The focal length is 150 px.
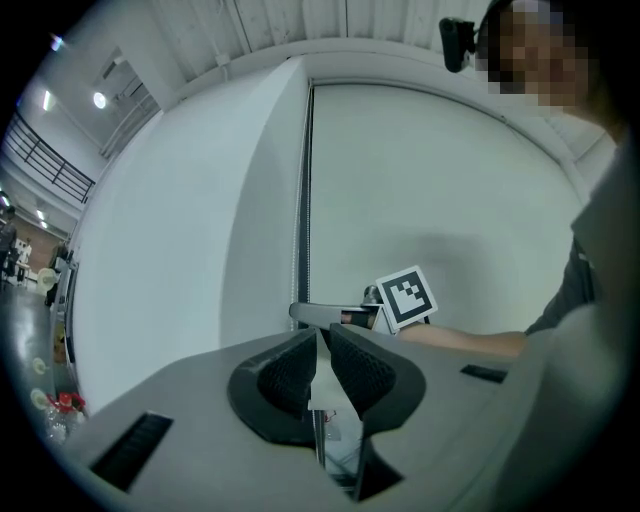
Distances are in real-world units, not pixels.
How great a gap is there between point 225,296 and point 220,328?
0.029 m

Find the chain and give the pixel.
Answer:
(296, 249)

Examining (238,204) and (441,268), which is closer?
(238,204)

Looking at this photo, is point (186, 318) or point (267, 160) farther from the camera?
point (267, 160)

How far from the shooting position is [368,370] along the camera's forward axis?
64 mm

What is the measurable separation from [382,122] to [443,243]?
0.513 metres

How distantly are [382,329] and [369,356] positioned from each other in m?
0.115

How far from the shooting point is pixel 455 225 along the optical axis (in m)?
0.306

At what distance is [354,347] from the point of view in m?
0.075

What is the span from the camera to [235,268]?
13.7 centimetres

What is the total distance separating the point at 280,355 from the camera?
2.51 inches

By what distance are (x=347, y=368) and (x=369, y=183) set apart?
1.307ft

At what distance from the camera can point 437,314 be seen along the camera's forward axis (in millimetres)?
255

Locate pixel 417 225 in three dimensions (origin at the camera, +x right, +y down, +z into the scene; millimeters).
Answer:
(228, -69, 317)

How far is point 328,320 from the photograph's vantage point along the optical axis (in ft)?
0.647

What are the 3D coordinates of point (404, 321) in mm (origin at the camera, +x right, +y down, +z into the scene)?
(97, 78, 154)

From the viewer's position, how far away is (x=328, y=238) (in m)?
0.330
